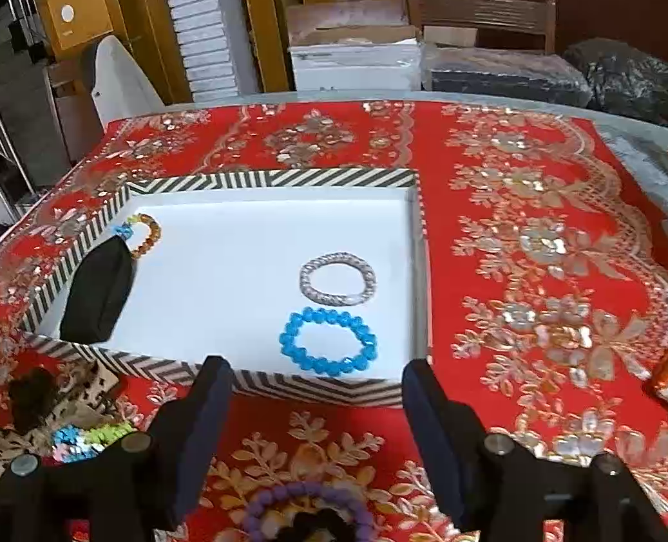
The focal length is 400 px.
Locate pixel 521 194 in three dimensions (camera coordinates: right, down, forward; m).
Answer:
(0.202, -0.081, 0.385)

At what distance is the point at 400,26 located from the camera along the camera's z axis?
0.813 metres

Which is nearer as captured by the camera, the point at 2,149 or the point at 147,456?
the point at 147,456

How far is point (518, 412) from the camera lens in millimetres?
222

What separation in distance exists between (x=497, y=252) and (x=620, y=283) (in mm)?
122

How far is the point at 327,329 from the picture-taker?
11.10 inches

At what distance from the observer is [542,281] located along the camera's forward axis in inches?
11.70

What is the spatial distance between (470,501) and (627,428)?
0.731ft

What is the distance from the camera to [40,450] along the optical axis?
0.201 metres

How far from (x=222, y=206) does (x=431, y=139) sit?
283mm

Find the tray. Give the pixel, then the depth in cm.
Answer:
[288, 387], 22.9 cm

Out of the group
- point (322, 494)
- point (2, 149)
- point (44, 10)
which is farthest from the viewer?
point (2, 149)

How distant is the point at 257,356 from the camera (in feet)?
0.887

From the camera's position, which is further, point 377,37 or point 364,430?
point 377,37

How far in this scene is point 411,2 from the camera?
78.7cm

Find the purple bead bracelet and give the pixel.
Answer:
[308, 533]

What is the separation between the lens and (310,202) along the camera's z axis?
0.398m

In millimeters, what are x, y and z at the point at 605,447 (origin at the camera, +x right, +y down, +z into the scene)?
(176, 113, 191)

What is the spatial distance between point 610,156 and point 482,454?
54.0 centimetres
